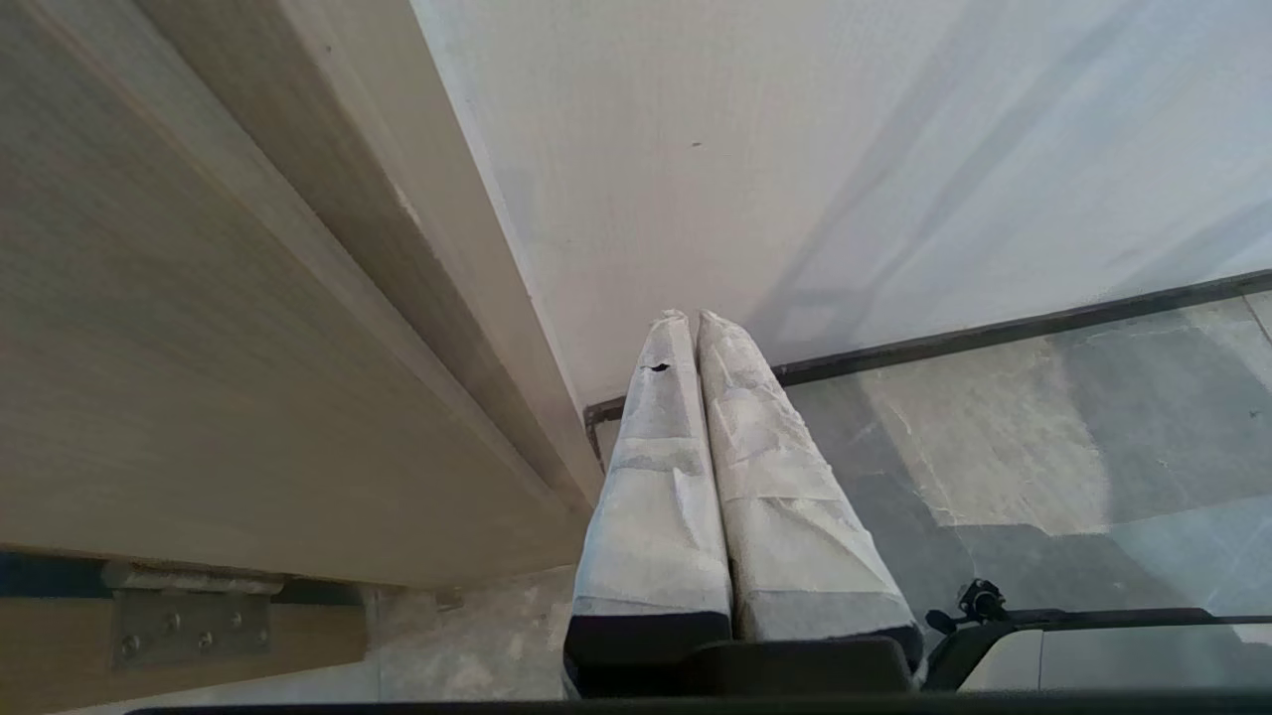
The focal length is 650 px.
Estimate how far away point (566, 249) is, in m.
0.42
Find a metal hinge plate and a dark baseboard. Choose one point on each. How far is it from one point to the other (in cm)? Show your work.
Metal hinge plate: at (187, 629), depth ~ 39.1 cm
Dark baseboard: at (920, 349), depth ~ 76.9 cm
Difference across the image ~ 63.3 cm
Depth difference = 76.9 - 39.1 = 37.8 cm
Distance = sqrt(difference across the image**2 + depth difference**2) = sqrt(63.3**2 + 37.8**2) = 73.7 cm
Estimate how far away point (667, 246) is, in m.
0.44
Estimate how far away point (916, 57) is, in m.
0.32
